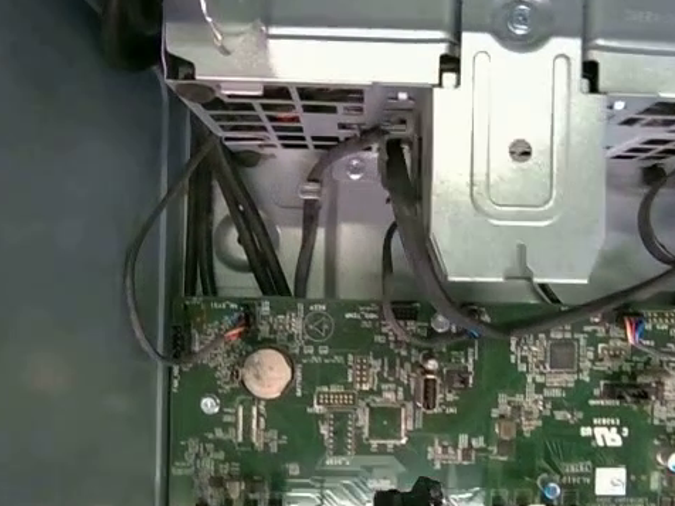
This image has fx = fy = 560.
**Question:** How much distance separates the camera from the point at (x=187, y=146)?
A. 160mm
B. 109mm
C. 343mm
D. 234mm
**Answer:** D

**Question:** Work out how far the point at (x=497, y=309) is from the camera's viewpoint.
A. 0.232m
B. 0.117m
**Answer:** A

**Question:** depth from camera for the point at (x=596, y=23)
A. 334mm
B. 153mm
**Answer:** B

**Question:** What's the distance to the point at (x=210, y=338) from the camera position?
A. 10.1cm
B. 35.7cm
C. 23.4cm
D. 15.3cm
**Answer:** C

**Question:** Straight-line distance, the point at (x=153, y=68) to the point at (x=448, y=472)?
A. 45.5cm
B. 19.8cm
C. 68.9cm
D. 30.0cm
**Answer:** B

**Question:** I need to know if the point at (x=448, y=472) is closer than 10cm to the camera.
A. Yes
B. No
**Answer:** B

